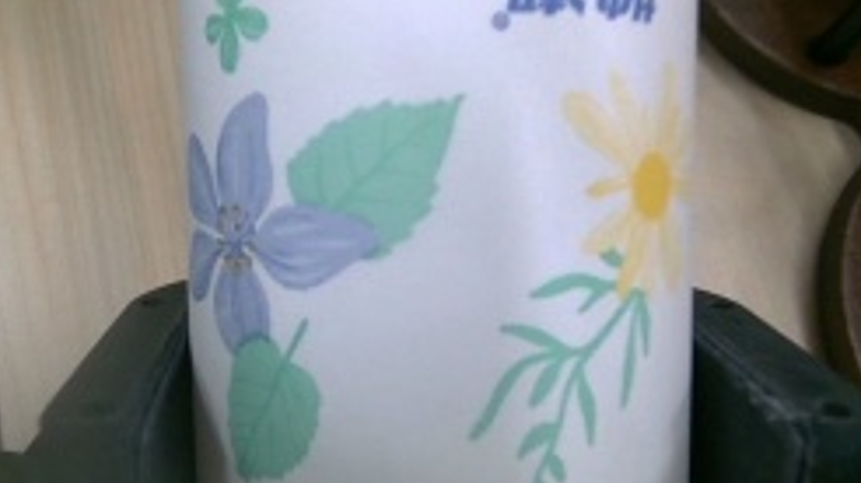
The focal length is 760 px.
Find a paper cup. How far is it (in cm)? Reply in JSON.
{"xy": [439, 12], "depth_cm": 5.3}
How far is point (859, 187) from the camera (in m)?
0.161
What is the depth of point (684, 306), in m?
0.065
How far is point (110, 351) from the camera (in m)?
0.076
